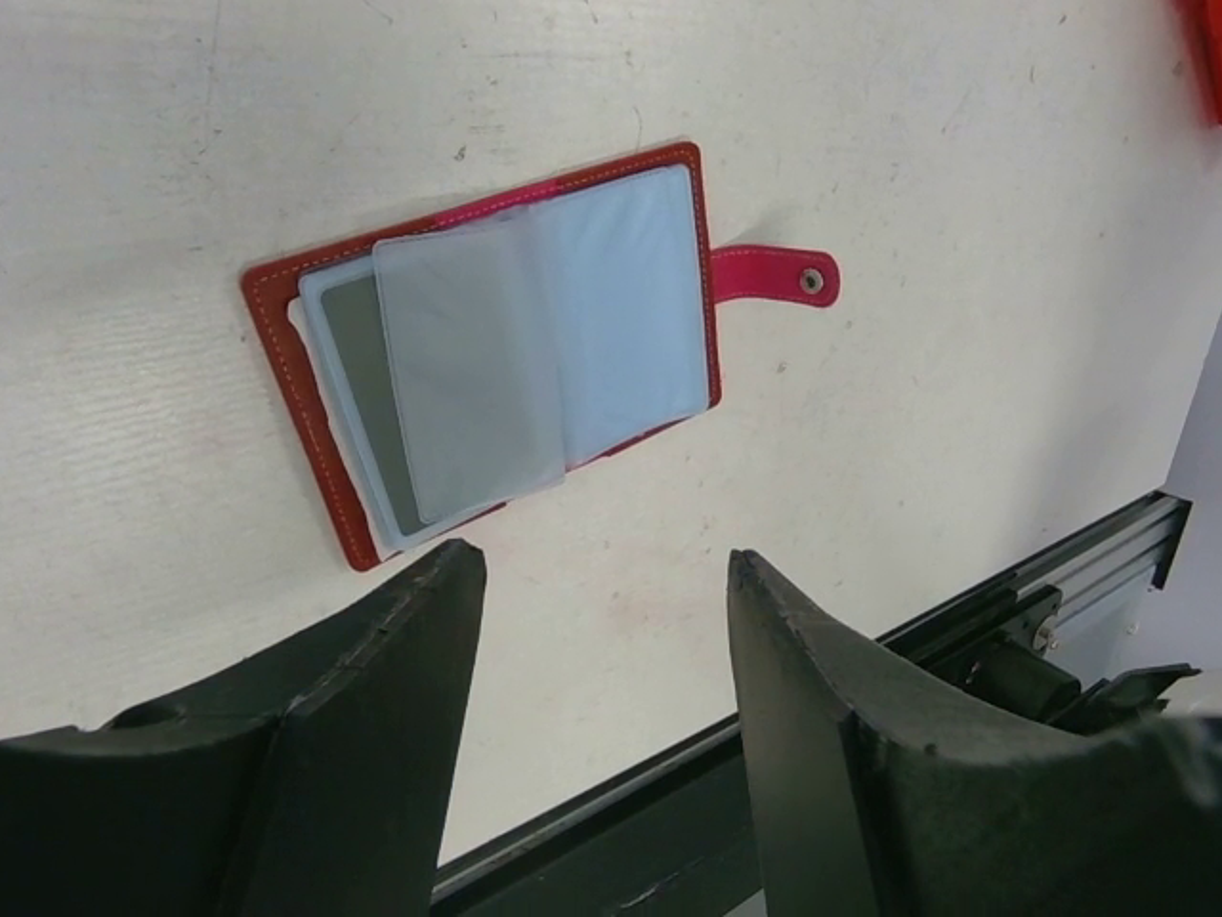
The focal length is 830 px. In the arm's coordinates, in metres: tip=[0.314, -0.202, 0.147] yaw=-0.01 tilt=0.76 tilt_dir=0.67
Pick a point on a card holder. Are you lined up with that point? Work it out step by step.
Card holder: at (501, 352)
Where the gripper would land, going straight down: (357, 377)
Gap right in the image ≈ 0.043 m
Gap up in the image ≈ 0.002 m
Image right, in the arm's axes = (cos(yaw), sin(yaw)) = (cos(-0.01), sin(-0.01)) = (1.000, -0.010)
Image up, in the arm's axes = (-sin(yaw), cos(yaw)) = (0.010, 1.000)
Move = gap right × image right + gap up × image up = 0.043 × (1.000, -0.010) + 0.002 × (0.010, 1.000) = (0.043, 0.002) m
Goal = tip + move = (0.314, -0.202) + (0.043, 0.002) = (0.357, -0.200) m
Length of the move = √(0.043² + 0.002²) = 0.043 m
Lined up (within 0.02 m)? 0.043 ≥ 0.02, so no
